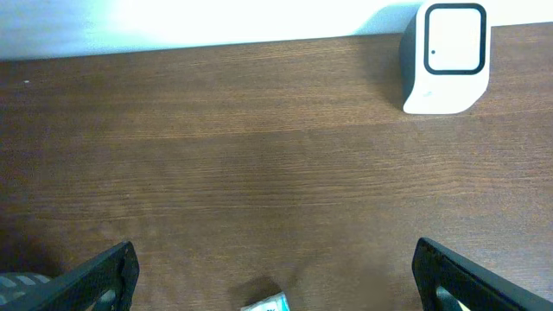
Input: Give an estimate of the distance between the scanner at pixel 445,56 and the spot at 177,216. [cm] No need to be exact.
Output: 39
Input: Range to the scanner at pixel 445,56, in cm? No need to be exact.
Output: 34
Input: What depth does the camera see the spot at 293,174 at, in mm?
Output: 374
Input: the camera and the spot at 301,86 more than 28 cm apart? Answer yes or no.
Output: Yes.
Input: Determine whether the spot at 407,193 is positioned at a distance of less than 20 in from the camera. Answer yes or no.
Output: Yes.
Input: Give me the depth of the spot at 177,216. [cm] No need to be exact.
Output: 36
